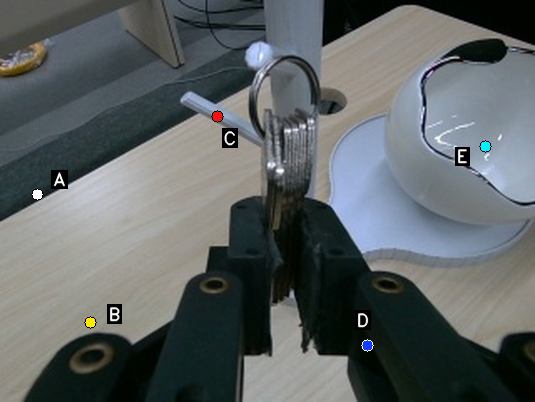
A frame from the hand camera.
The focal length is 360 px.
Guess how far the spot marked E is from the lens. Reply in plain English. Around 301 mm.
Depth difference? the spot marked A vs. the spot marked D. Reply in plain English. Roughly 1056 mm farther from the camera.
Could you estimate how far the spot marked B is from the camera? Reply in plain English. About 273 mm.
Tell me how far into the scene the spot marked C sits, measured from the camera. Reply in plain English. Around 171 mm.
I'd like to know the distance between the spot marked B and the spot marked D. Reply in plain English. Close to 262 mm.
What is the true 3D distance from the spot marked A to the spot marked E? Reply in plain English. Just about 1236 mm.
